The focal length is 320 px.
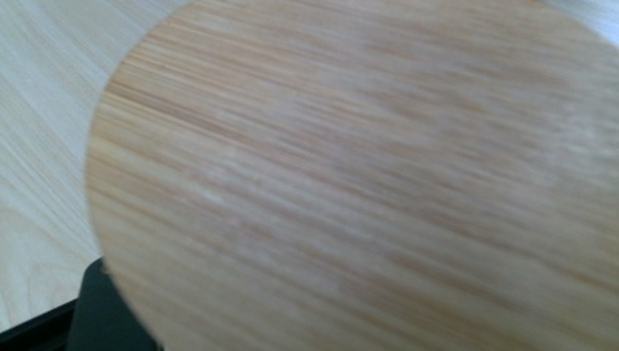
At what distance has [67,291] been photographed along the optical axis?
0.392 ft

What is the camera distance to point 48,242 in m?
0.130

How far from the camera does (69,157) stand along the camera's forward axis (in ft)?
0.502

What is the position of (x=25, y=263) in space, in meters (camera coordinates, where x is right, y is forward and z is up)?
(-0.113, 0.125, -0.035)

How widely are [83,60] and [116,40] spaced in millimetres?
24

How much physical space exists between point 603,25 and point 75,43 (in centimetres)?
35.4

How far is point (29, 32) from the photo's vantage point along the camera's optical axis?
206 millimetres

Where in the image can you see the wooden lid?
[351,176]

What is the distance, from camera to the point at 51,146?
156mm

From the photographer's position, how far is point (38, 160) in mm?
152

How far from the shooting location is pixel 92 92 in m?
0.177

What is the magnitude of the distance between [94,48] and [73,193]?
0.354 feet

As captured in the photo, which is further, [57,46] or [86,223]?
[57,46]

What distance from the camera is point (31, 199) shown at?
0.140m

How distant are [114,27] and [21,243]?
151 millimetres

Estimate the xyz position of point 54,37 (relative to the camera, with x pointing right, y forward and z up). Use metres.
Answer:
(-0.164, 0.204, 0.089)
